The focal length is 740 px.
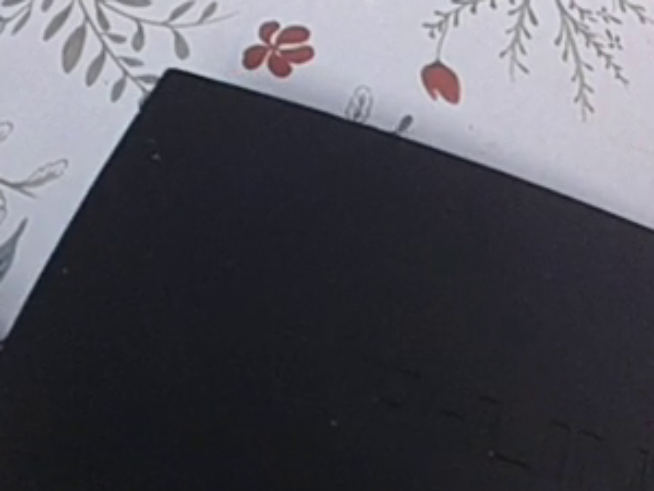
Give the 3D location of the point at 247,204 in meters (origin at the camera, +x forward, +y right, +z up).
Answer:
(0.131, -0.014, 0.007)

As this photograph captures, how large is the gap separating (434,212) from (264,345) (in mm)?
40

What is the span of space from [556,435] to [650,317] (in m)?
0.03

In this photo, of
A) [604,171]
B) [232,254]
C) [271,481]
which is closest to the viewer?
[271,481]

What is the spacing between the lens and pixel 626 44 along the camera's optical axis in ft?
0.59

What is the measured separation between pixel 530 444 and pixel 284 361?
0.135ft

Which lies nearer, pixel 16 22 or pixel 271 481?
pixel 271 481

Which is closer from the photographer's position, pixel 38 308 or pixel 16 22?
pixel 38 308

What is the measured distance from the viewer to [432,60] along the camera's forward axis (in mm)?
175

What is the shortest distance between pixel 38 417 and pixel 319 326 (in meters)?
0.05

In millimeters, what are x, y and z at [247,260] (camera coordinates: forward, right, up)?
(125, -13, -2)

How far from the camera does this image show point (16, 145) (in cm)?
16.6

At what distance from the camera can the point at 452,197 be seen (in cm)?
13.6

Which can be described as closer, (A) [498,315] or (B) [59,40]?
(A) [498,315]

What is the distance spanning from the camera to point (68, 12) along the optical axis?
0.18m

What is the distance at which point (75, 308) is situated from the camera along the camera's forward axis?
4.63 inches

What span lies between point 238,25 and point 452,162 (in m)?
0.07

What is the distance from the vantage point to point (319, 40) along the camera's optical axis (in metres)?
0.18

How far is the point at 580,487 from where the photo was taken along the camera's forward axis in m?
0.11

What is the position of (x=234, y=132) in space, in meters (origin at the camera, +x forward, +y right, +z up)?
(0.141, -0.018, 0.022)

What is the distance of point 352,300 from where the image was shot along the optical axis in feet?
0.40

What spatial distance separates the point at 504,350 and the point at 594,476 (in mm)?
26

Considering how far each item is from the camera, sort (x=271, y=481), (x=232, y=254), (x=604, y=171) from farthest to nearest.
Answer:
(x=604, y=171) → (x=232, y=254) → (x=271, y=481)
